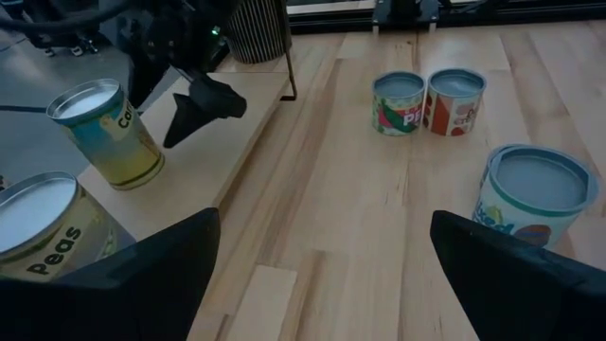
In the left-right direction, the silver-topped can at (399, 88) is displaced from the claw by 11 cm right.
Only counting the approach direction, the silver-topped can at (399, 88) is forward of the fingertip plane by 30 cm.
